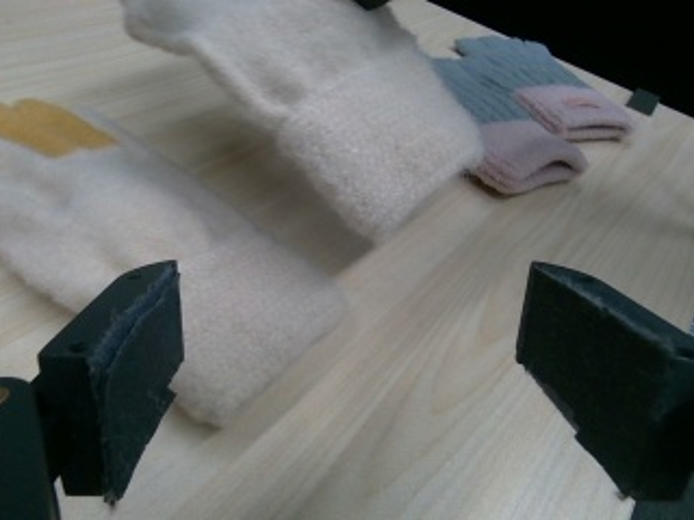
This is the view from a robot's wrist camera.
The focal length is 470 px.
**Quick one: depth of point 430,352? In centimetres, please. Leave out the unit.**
19.0

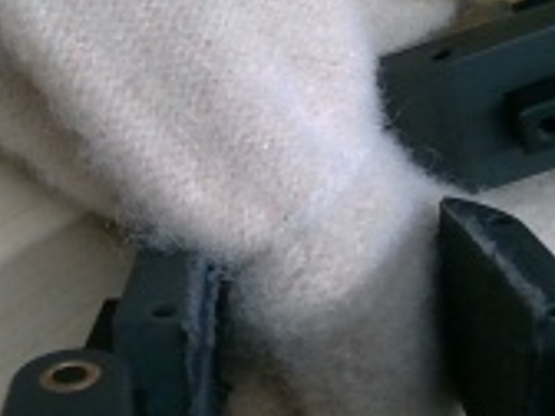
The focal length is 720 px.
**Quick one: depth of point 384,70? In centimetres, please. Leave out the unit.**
9.5

